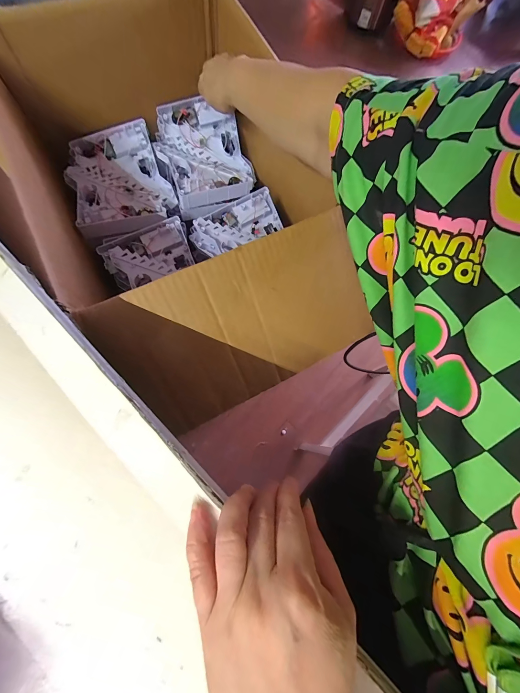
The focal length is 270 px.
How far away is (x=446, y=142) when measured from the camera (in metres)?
0.16

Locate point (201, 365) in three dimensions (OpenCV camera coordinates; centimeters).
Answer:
(-6.7, 2.2, 31.1)

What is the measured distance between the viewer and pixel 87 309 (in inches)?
9.80

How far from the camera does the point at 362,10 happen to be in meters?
1.44

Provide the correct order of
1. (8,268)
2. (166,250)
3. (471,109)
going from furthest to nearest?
(166,250) > (8,268) > (471,109)

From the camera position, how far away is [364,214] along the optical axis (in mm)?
243

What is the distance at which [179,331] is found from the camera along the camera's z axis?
287mm

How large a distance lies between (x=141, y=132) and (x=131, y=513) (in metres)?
0.61

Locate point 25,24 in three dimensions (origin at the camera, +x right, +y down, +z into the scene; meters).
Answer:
(-0.365, -0.502, 0.422)

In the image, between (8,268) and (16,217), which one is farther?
(16,217)

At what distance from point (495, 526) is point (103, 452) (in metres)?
0.25

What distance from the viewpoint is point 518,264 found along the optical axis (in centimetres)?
13.5

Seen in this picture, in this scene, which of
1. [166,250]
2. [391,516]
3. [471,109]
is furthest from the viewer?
[166,250]

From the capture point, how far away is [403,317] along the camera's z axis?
0.680 ft

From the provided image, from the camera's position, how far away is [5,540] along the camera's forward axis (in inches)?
6.31

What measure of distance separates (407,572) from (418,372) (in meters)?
0.18

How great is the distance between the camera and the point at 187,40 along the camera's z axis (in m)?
0.48

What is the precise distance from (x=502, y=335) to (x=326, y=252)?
203 mm

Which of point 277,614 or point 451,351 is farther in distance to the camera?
point 451,351

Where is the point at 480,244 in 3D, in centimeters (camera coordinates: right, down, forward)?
(12.3, -5.7, 15.2)

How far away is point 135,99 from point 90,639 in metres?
0.80

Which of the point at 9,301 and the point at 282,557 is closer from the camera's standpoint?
the point at 282,557

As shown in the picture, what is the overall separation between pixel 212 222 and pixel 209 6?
0.33 m
